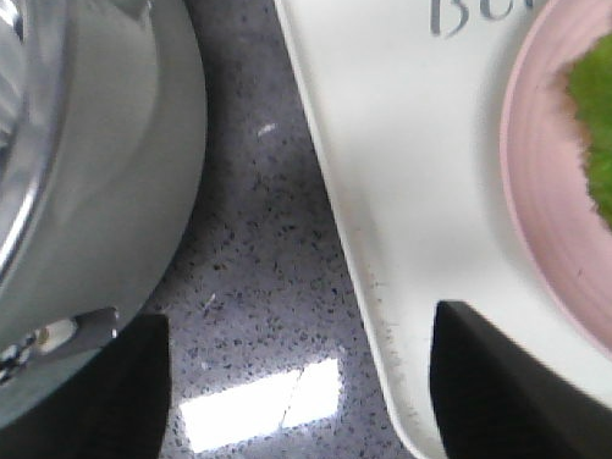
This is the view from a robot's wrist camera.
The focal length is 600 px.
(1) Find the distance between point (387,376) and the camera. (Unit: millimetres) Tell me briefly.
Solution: Somewhere near 252 millimeters.
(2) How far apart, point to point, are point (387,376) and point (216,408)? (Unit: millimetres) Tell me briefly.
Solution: About 77 millimeters apart.
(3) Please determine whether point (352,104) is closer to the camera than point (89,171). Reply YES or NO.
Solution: NO
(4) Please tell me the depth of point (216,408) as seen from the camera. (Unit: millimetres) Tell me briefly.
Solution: Roughly 271 millimeters from the viewpoint.
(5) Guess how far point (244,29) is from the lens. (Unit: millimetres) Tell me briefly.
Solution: Close to 275 millimeters.
